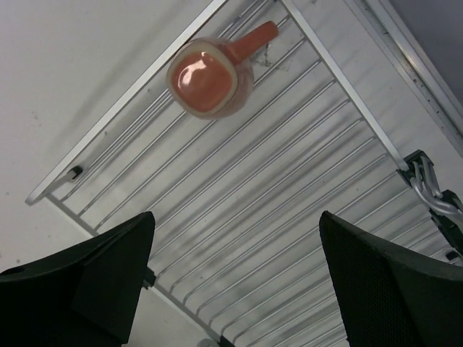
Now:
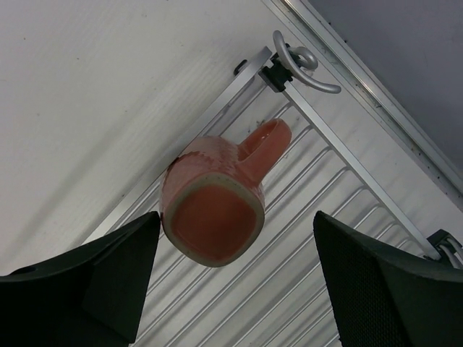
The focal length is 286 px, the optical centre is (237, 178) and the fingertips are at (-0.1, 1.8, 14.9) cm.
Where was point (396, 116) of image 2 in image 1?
[403, 45]
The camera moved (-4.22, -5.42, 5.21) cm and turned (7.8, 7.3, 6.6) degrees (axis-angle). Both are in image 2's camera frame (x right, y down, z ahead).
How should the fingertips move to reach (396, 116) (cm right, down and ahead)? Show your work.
In image 1: (403, 45)
Lens distortion: small
Without the rotation = (403, 45) rotated by (-7.8, -7.3, -6.6) degrees = (338, 82)
Shift in x = 338 - 396 = -58 px
Pixels from centre = 338 - 237 = 101 px
Depth = (focal length * move right - pixels from centre * move ahead) / shift = (286 * (-4.22) - 101 * 5.21) / (-58) = (-1206.92 - 526.21) / (-58) = -1733.13 / (-58) = 29.9 cm
Right of the camera: about 16.9 cm
Down from the camera: about -6.5 cm
From the fingertips = (right, down, depth) - fingertips = (16.9, -6.5, 29.9) - (-0.1, 1.8, 14.9) = (17.0, -8.3, 15.0) cm
Between the fingers? no
